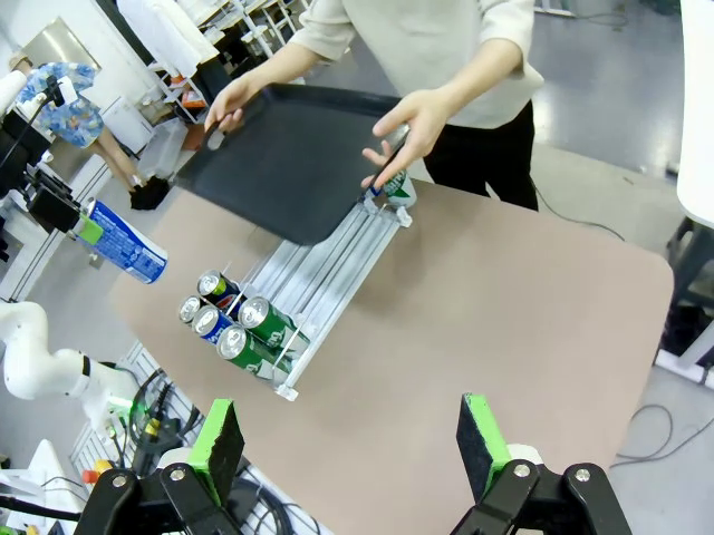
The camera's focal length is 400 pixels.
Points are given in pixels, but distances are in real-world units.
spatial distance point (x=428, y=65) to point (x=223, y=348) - 24.5 inches
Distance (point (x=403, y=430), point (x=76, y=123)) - 115.6 inches
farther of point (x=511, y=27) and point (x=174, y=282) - point (x=174, y=282)
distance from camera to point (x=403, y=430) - 21.4 inches
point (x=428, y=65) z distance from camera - 27.5 inches
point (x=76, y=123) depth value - 87.3 inches
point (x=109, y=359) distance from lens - 90.6 inches
